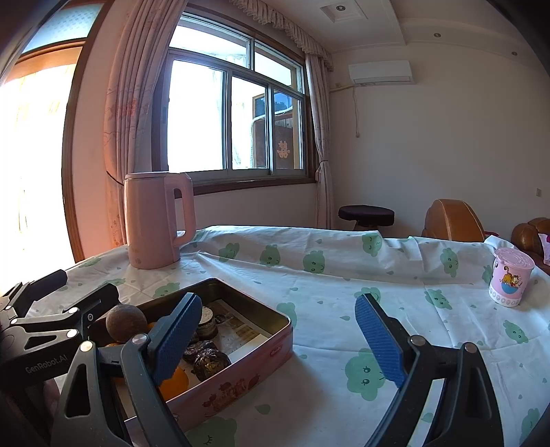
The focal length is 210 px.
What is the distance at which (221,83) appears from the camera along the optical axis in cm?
131.1

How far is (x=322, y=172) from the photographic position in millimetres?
2283

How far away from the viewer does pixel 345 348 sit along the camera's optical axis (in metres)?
0.206

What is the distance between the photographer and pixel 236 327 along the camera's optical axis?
249 mm

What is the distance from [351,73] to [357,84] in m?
0.161

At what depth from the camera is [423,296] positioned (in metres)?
0.279

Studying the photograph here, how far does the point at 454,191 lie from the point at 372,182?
1.018 metres

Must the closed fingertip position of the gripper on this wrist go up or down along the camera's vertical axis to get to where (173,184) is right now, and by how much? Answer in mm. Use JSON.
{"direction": "up", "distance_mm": 150}

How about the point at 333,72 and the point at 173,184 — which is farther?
the point at 333,72

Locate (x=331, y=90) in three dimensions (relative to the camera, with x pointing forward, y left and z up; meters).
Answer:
(2.185, -0.701, 1.891)

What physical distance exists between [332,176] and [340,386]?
2.618m

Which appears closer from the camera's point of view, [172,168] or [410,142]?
[172,168]

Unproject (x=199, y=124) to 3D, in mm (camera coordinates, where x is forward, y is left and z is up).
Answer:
(1271, 550, 795)

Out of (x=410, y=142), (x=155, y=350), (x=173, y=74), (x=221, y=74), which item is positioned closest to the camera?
(x=155, y=350)

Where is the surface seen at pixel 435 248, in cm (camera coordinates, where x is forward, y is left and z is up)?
(34.7, -32.7, -2.4)

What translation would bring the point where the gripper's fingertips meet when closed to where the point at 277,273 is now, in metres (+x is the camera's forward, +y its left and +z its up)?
(0.267, 0.000, -0.032)

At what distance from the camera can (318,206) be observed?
7.883 ft

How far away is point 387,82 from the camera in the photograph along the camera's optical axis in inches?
69.01

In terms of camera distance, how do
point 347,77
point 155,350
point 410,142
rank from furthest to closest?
point 347,77 > point 410,142 > point 155,350

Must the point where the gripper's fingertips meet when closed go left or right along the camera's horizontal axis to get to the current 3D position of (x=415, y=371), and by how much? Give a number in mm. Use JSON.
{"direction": "right", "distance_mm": 42}

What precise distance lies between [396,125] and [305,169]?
1.229m

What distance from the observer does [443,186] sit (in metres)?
1.729

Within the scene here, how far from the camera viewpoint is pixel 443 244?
0.347 metres

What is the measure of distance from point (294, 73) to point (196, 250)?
261.7cm

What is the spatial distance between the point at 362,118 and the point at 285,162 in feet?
3.751

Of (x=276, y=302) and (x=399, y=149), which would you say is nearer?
(x=276, y=302)

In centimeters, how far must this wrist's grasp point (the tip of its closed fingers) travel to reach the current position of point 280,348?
8.8
